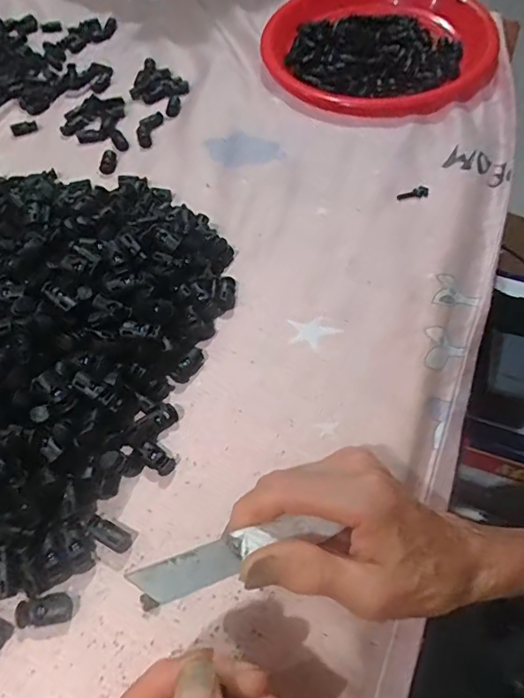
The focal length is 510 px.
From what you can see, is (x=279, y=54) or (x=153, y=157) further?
(x=279, y=54)

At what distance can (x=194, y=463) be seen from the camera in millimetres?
323

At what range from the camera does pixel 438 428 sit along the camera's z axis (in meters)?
0.352

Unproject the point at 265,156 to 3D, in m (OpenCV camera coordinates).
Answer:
(0.003, -0.190, 0.507)

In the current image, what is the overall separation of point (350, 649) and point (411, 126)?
1.562 ft

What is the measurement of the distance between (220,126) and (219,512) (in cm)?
40.7

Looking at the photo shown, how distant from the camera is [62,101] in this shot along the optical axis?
59.3 centimetres

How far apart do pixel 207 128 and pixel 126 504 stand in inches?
15.82

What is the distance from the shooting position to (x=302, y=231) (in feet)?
1.481

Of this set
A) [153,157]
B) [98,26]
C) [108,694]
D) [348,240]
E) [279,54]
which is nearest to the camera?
[108,694]

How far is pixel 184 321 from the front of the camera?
0.368 m

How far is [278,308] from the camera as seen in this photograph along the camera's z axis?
39.7 cm

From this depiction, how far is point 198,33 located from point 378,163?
0.418m

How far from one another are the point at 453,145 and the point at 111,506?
0.460 m

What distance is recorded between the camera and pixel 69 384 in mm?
310

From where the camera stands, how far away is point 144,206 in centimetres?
43.4

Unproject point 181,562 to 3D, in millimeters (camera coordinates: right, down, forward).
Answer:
(-36, 94, 225)

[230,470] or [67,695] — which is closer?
[67,695]

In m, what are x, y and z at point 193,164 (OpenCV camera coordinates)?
(-0.068, -0.184, 0.511)

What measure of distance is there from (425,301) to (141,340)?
21.5cm

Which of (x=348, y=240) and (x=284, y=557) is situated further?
(x=348, y=240)

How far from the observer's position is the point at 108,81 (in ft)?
1.997

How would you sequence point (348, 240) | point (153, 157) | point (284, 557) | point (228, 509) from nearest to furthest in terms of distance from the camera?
point (284, 557) → point (228, 509) → point (348, 240) → point (153, 157)
